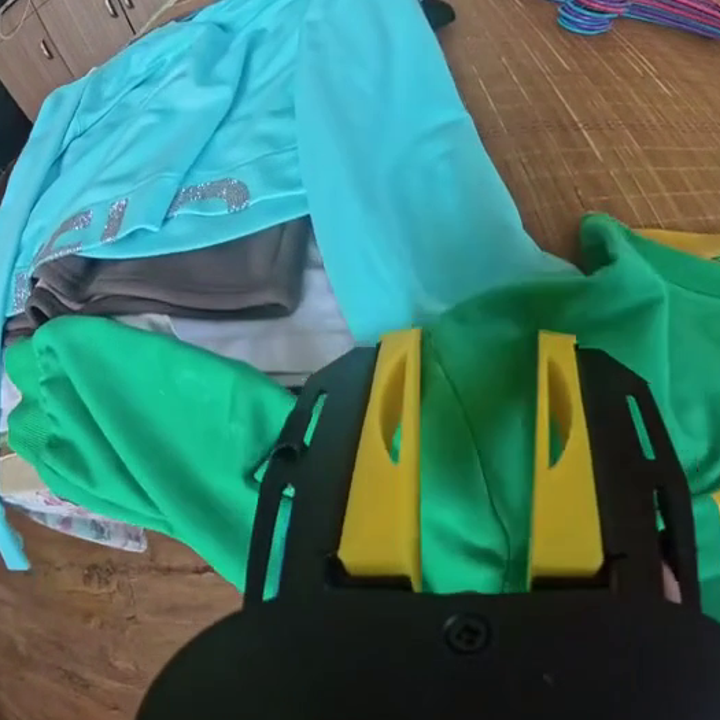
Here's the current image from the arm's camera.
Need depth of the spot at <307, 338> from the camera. 25.9 cm
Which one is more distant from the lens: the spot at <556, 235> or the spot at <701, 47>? the spot at <701, 47>
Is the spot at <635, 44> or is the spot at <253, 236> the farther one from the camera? the spot at <635, 44>
